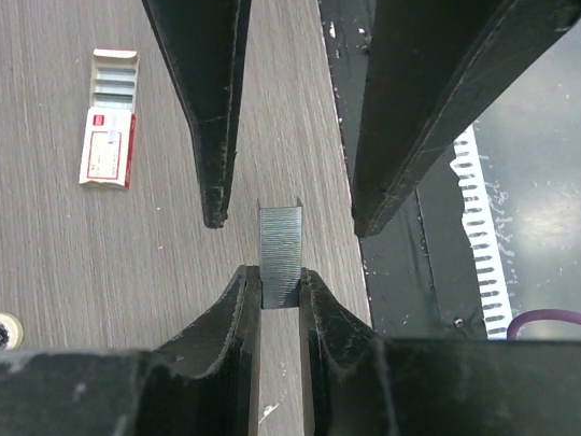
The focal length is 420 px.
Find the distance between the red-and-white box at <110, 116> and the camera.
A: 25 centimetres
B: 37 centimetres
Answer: B
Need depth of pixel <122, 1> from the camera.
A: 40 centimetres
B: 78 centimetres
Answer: A
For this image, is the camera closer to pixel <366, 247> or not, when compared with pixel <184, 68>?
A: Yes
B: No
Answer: B
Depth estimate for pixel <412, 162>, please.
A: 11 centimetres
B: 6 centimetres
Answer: A
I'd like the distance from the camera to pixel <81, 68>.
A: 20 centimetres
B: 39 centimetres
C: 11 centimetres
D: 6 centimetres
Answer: B
